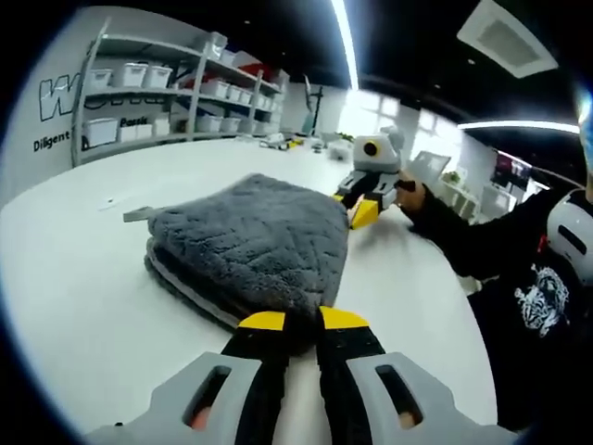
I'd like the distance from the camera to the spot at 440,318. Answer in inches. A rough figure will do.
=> ~6 inches
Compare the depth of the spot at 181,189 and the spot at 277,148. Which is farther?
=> the spot at 277,148
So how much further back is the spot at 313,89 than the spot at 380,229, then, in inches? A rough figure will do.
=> ~180 inches
